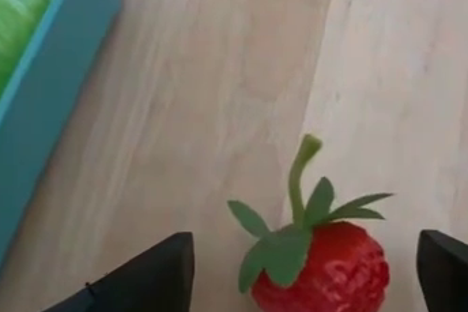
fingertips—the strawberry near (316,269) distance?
0.6 inches.

